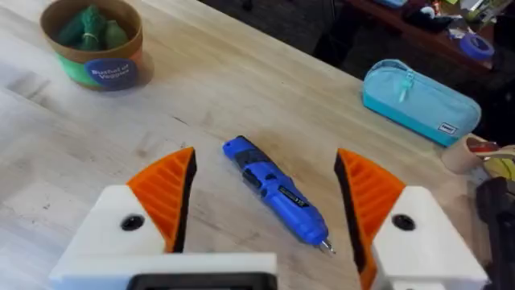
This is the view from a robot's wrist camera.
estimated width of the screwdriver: 0.050 metres.
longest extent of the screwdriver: 0.234 metres.
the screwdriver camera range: 0.431 metres.
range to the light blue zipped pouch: 0.570 metres.
